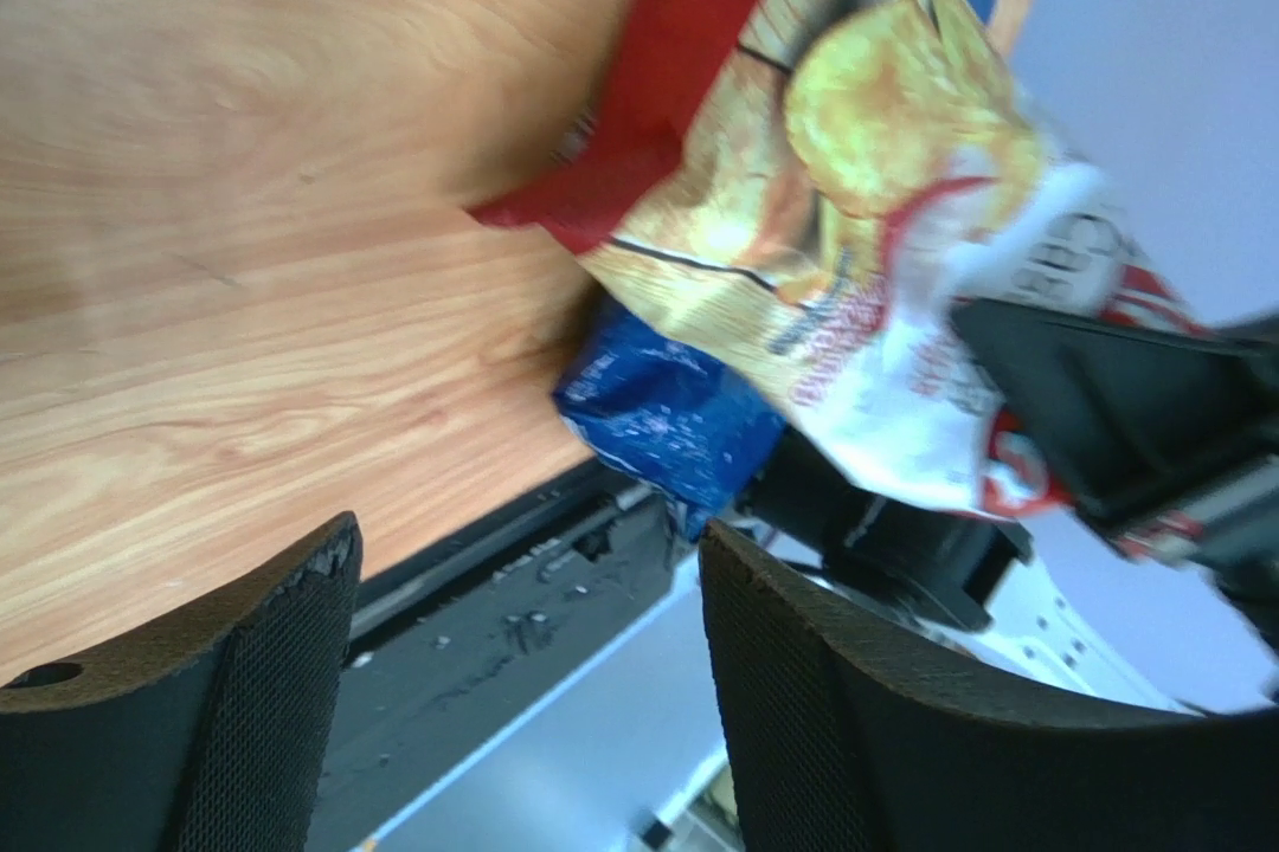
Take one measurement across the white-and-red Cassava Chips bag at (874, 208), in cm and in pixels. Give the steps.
Real size ≈ 13.3 cm
Endpoints: (753, 383), (989, 46)
Size in the image = √((989 − 753)² + (383 − 46)²) = 411 px
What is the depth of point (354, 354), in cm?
22.4
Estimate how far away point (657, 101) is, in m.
0.220
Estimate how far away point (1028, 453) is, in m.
0.263
